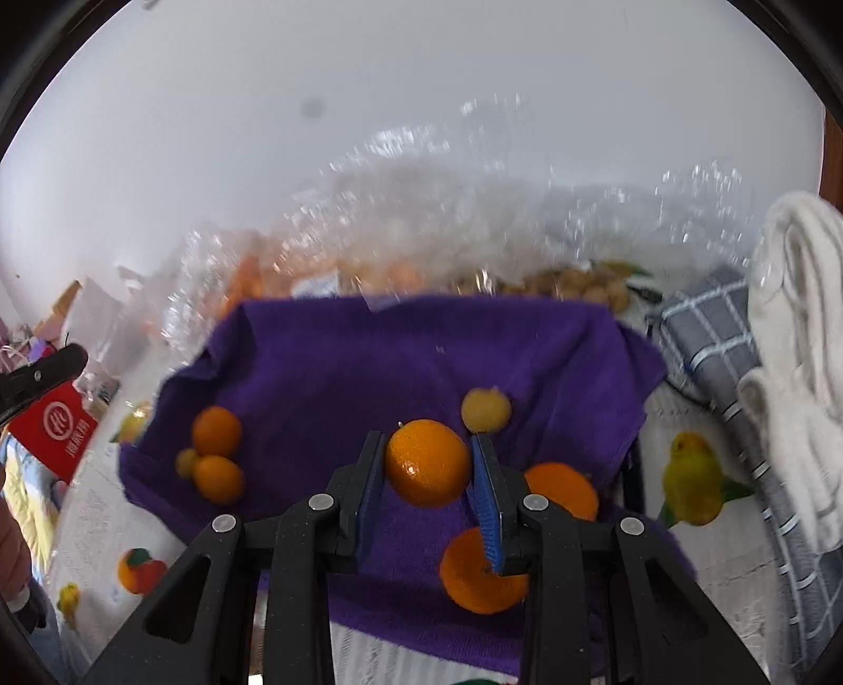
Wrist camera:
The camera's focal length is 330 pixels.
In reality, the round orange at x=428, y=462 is 2.8 cm wide.
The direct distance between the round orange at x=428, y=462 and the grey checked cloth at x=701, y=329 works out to 20.6 cm.
